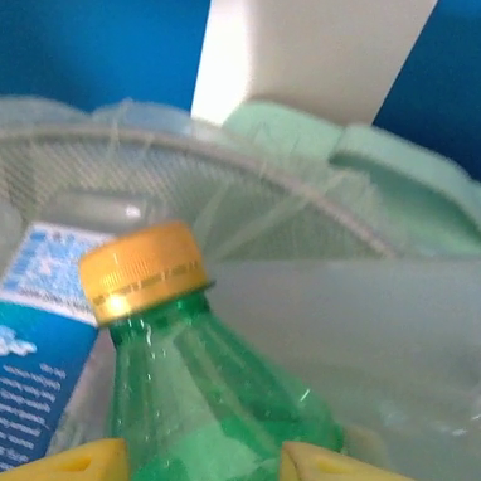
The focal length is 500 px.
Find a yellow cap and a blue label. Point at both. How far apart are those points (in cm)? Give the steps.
Yellow cap: at (152, 265), depth ~ 11.2 cm
Blue label: at (6, 390), depth ~ 13.4 cm
Offset in the image plane ~ 5.3 cm
Depth offset = 13.4 - 11.2 = 2.2 cm
Total distance = sqrt(offset in the image plane**2 + depth offset**2) = sqrt(5.3**2 + 2.2**2) = 5.7 cm
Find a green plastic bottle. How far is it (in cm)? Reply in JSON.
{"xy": [205, 412], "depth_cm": 10.5}
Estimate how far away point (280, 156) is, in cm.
21.0
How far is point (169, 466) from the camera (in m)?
0.101
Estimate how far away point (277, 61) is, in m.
0.316
